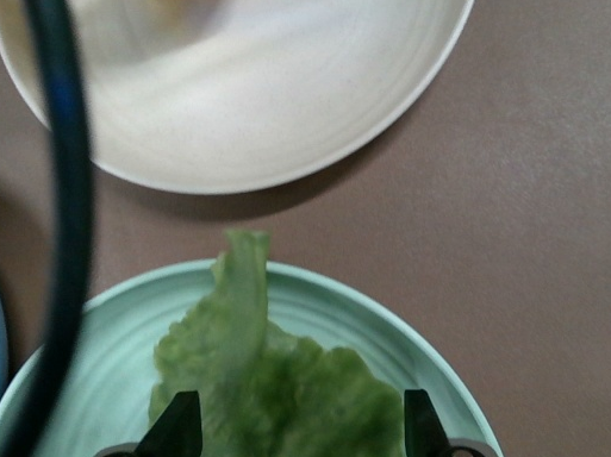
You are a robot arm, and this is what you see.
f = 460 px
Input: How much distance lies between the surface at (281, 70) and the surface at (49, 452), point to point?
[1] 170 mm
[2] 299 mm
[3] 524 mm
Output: [1]
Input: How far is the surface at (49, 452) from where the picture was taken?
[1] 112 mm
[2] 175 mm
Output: [2]
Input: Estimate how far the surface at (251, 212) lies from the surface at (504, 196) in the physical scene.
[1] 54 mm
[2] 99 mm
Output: [2]
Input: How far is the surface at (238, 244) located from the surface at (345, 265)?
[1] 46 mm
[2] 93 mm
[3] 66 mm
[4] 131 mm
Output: [1]
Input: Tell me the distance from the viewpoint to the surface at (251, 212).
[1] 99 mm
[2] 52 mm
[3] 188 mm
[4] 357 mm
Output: [3]
